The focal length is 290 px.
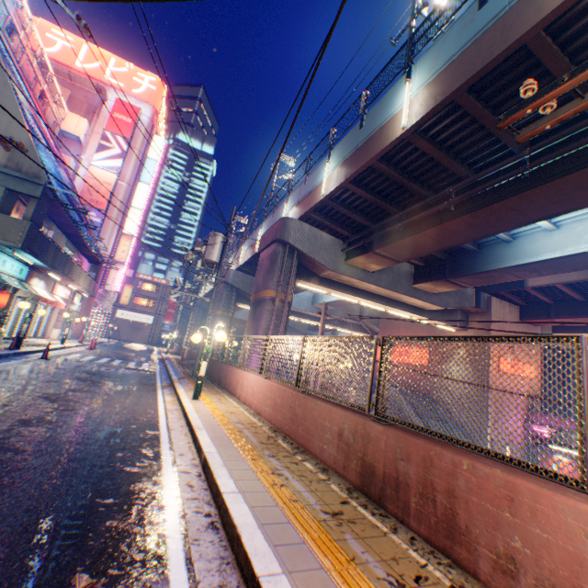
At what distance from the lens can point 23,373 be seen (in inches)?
369

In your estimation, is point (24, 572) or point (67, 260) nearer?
point (24, 572)

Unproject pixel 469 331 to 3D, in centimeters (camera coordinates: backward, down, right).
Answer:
(-2322, 294, 1389)

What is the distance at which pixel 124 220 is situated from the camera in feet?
112

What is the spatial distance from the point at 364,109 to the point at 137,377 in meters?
14.8

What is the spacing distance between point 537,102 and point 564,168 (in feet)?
26.6

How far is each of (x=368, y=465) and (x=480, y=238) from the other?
37.3ft

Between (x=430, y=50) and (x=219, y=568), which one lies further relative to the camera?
(x=430, y=50)

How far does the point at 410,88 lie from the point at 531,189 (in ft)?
16.3

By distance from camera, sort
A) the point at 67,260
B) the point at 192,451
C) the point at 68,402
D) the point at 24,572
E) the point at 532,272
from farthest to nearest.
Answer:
the point at 67,260, the point at 532,272, the point at 68,402, the point at 192,451, the point at 24,572

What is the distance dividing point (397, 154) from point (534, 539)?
37.1 ft

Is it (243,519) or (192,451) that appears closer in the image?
(243,519)

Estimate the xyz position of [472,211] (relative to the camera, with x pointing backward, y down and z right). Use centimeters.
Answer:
(-1045, -292, 635)

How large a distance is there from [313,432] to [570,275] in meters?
21.5

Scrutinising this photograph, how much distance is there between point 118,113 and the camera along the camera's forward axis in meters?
33.6

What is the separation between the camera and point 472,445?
2.96 meters

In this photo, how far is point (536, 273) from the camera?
1444 centimetres

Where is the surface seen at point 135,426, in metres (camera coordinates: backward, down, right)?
(-6.08, 2.74, -3.28)

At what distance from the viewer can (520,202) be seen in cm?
950

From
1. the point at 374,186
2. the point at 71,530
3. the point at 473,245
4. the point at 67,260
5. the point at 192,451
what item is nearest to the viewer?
the point at 71,530

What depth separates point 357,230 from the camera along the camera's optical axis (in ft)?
55.2

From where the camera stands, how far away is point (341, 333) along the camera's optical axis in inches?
2168

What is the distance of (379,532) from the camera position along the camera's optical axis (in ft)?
10.7
